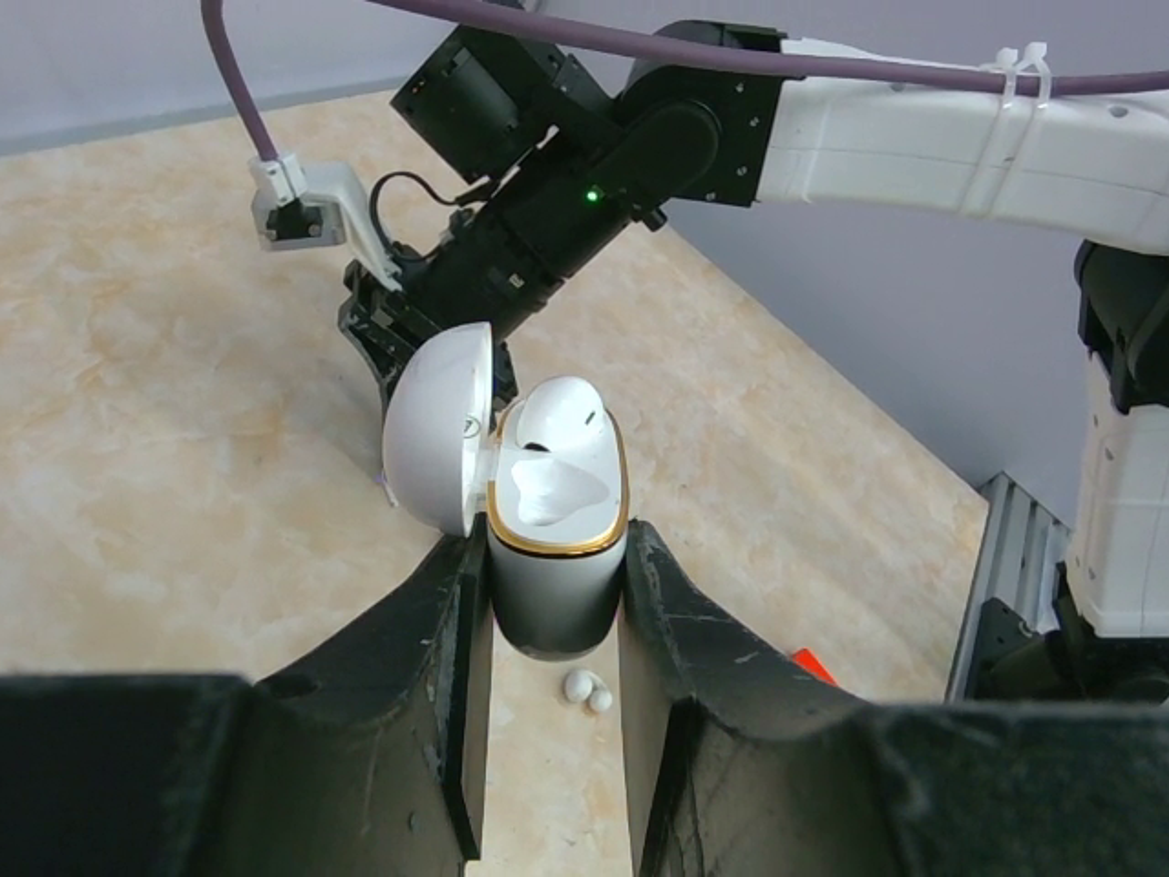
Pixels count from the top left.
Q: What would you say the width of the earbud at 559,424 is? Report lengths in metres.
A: 0.015
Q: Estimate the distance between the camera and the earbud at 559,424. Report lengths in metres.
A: 0.130
